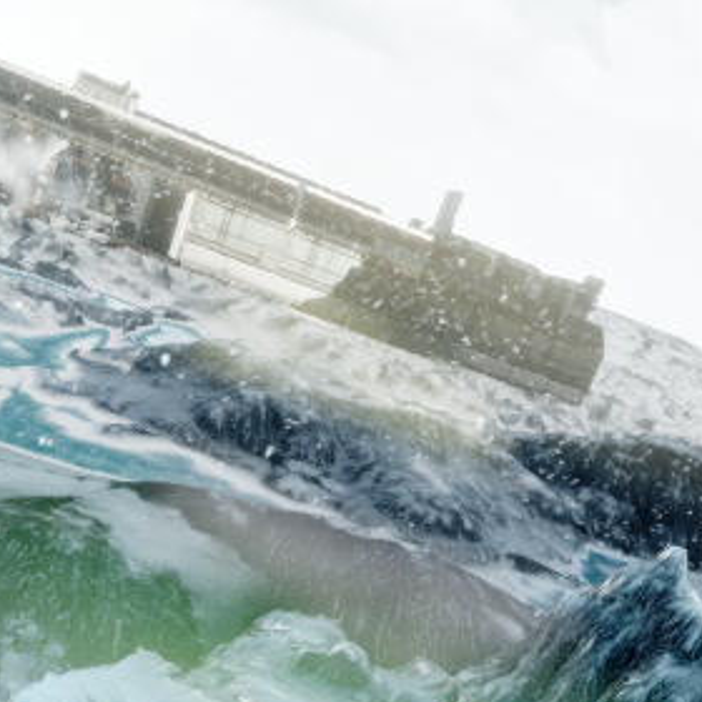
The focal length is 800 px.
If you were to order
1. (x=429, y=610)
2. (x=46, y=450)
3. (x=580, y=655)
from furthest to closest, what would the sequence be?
1. (x=46, y=450)
2. (x=429, y=610)
3. (x=580, y=655)

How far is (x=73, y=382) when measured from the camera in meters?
16.5

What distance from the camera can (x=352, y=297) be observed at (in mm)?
33223

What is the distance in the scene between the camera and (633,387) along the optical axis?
43.9m

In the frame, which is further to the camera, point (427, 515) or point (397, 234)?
point (397, 234)

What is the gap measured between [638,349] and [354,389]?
3465 cm

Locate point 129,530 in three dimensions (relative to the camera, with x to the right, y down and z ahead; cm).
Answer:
(-279, 230, 989)

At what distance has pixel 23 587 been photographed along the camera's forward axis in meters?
7.99

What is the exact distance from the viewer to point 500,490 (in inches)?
745

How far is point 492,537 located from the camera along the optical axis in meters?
16.2

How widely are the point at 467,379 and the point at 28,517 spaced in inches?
924

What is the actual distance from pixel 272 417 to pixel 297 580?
662cm

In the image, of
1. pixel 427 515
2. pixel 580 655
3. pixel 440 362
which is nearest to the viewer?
pixel 580 655

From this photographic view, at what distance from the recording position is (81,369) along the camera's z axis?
1749 centimetres

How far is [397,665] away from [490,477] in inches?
403

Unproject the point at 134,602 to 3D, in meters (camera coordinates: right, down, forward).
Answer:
(-2.37, 2.78, 8.47)

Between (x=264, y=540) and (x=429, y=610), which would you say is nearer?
(x=429, y=610)

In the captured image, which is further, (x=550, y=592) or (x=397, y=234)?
(x=397, y=234)

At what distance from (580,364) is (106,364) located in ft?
74.6

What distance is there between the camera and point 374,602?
1004 centimetres

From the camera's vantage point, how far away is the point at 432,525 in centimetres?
1487

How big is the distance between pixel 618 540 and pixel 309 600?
12.4 meters

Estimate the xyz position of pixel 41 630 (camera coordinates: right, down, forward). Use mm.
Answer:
(-3051, 2779, 7602)
